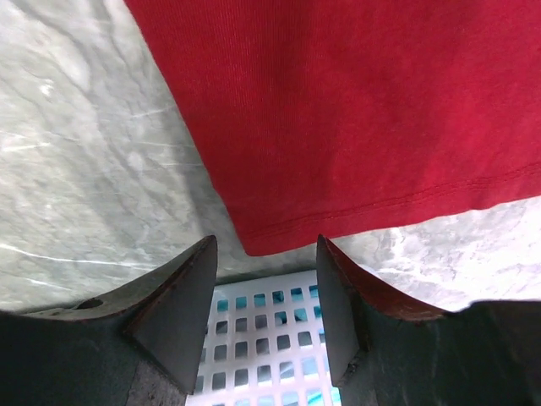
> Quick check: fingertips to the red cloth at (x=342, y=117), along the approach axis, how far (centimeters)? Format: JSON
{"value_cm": 1.8}
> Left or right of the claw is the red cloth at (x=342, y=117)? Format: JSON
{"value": "right"}
